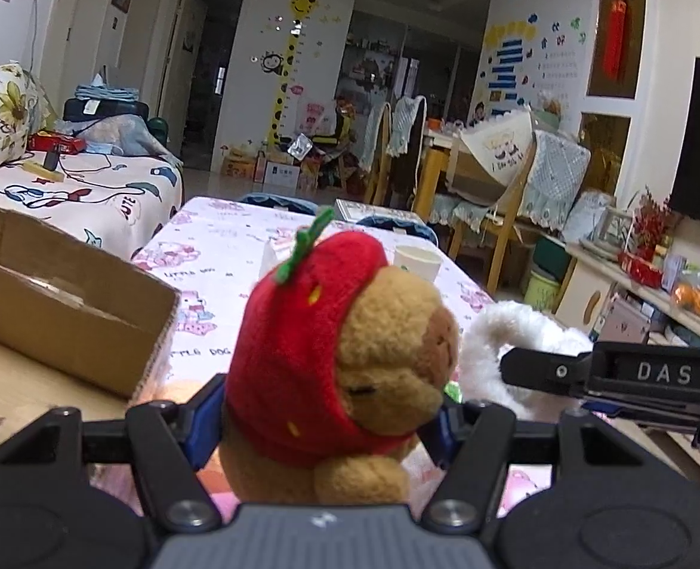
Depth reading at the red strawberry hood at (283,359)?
0.1 m
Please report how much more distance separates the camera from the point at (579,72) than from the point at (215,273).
1.4 m
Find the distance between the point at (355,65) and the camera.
4.2 m
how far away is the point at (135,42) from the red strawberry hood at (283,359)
3.8 m
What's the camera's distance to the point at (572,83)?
2.0 m
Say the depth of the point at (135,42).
2.9 m
